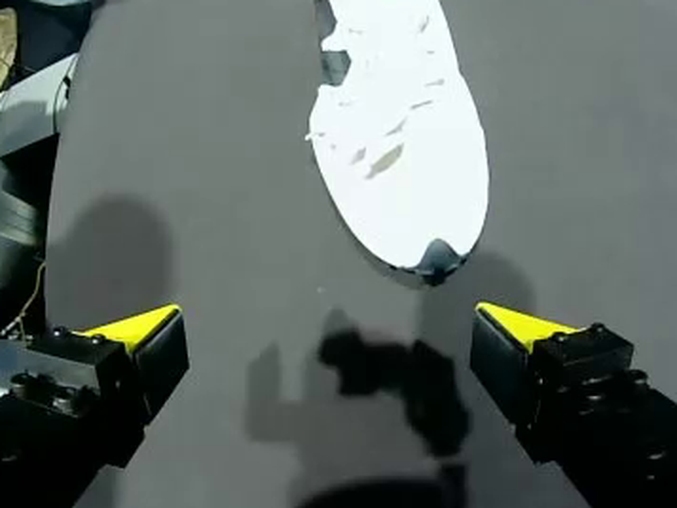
Give the depth of the surface at (80, 63) relative to the camera.
A) 36 centimetres B) 16 centimetres C) 78 centimetres
A
Okay, how far behind the surface at (336, 465) does the surface at (31, 270) sit?
A) 70 centimetres B) 15 centimetres C) 7 centimetres D) 33 centimetres
D
Camera-to-surface at (131, 372) range?
A) 16 centimetres B) 8 centimetres
B
Depth-wise, which is further back, the surface at (425, 253) or the surface at (148, 177)?
A) the surface at (425, 253) B) the surface at (148, 177)
B
